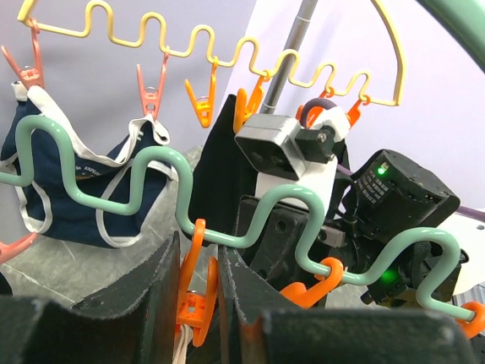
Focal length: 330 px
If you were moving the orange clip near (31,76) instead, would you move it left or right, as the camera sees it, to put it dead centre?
Right
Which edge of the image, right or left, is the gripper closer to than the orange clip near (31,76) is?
Right
